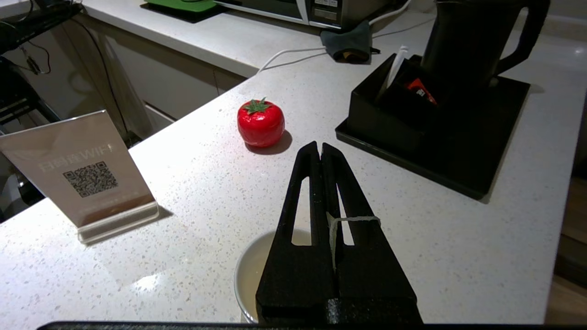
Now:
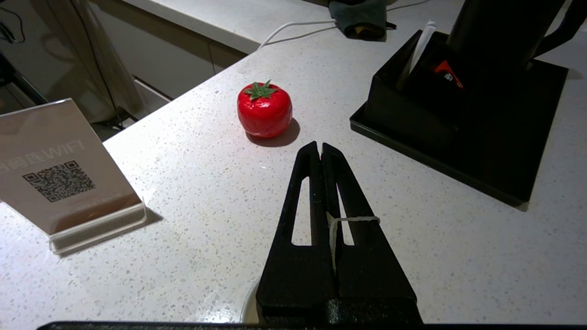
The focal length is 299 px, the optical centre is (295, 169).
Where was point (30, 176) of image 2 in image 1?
[68, 173]
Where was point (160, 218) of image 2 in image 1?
[171, 214]
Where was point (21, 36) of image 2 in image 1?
[47, 68]
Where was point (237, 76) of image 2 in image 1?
[238, 97]
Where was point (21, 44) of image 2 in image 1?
[46, 75]
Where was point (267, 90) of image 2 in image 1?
[262, 106]
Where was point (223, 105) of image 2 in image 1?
[225, 121]
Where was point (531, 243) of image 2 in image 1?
[490, 229]
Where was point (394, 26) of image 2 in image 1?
[378, 51]
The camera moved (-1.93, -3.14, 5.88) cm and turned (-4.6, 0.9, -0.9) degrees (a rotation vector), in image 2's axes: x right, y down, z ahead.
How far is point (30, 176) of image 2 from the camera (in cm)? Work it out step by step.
Match in image 1: (68, 173)
Lens distortion: small
Without the rotation = (68, 173) rotated by (4.6, -0.9, 0.9) degrees = (60, 145)
Shift in y = 145 - 176 = -31 px
Pixels from centre = 145 - 169 = -24 px
Depth = (focal length * move down - pixels from centre * move ahead) / shift = (299 * (-3.14) - (-24) * 5.88) / (-31) = (-938.86 - (-141.12)) / (-31) = -797.74 / (-31) = 25.7 cm
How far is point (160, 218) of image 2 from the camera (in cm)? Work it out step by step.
Match in image 1: (171, 214)
Lens distortion: small
Without the rotation = (171, 214) rotated by (4.6, -0.9, 0.9) degrees = (166, 188)
Shift in y = 188 - 218 = -30 px
Pixels from centre = 188 - 169 = 19 px
Depth = (focal length * move down - pixels from centre * move ahead) / shift = (299 * (-3.14) - 19 * 5.88) / (-30) = (-938.86 - 111.72) / (-30) = -1050.58 / (-30) = 35.0 cm
